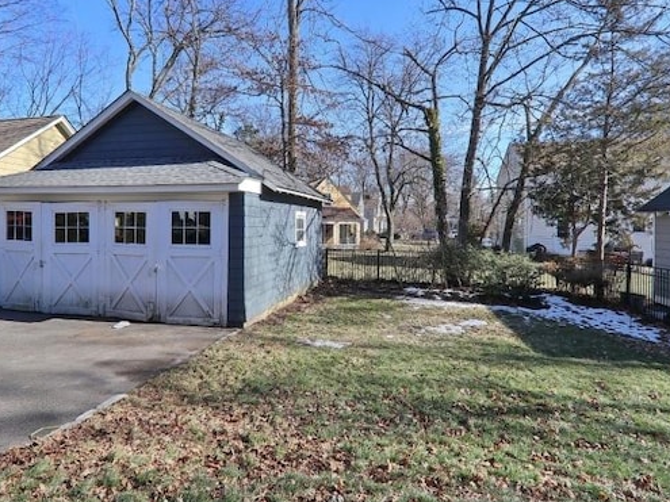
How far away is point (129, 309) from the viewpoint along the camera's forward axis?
9309 millimetres

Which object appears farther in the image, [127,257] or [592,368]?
[127,257]

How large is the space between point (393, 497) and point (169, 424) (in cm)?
224

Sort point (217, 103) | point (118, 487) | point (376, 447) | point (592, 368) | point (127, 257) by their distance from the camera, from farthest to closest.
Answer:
1. point (217, 103)
2. point (127, 257)
3. point (592, 368)
4. point (376, 447)
5. point (118, 487)

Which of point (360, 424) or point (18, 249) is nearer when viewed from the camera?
point (360, 424)

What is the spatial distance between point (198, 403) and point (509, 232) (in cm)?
1900

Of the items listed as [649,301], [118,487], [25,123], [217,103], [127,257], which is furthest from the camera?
[217,103]

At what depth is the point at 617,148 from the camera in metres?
15.7

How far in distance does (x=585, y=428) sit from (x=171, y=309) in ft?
23.2

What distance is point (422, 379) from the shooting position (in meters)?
6.07

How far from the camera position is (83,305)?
951 centimetres

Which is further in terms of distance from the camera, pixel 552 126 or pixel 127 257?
pixel 552 126

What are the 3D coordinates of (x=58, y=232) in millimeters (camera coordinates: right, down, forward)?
(-5651, -388, 9587)

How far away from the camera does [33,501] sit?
3110 mm

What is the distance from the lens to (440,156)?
18.3 m

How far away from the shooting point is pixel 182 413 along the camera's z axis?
4.75 meters

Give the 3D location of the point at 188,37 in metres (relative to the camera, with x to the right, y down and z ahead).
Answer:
(-7.18, -10.49, 23.12)

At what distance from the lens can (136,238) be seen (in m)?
9.20

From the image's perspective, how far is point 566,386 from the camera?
6.07 metres

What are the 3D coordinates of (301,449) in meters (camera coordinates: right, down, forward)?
(-0.29, 1.67, 4.05)

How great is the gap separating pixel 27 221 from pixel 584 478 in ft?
34.7

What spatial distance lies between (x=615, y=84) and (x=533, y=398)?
13.9 m

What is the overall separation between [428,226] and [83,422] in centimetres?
5889
